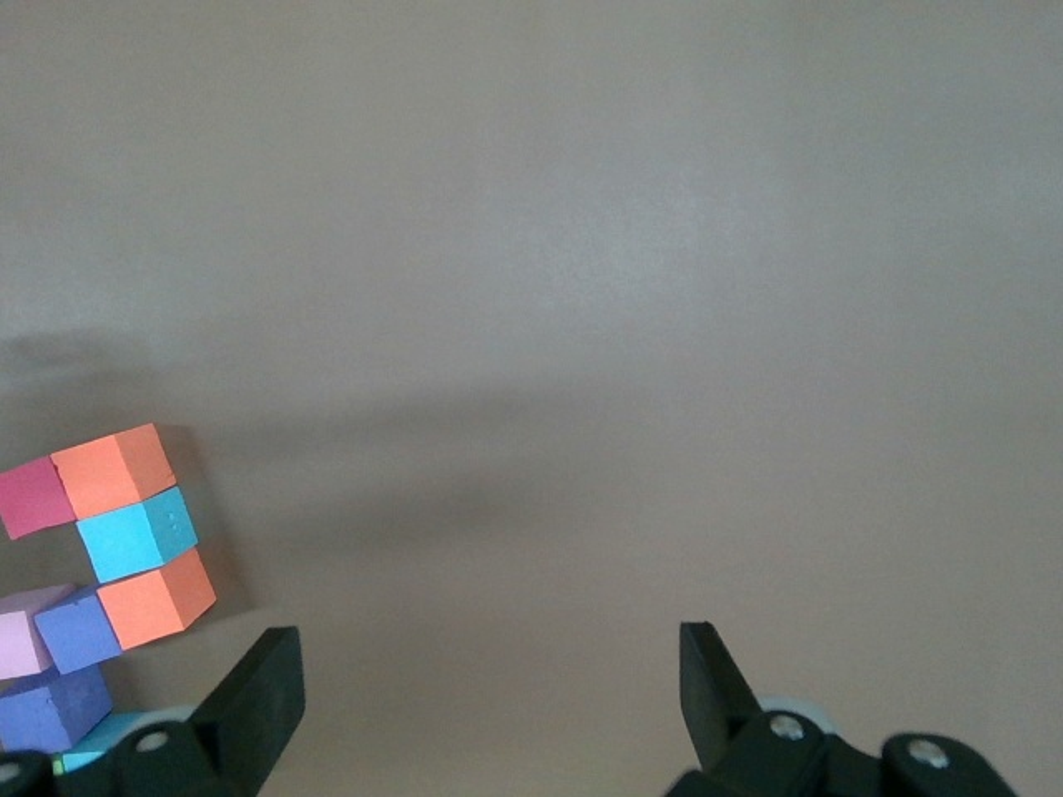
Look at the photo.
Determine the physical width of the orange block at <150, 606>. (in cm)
5.7
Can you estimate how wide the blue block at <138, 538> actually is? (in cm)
5.6
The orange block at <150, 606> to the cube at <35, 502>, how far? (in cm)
13.1
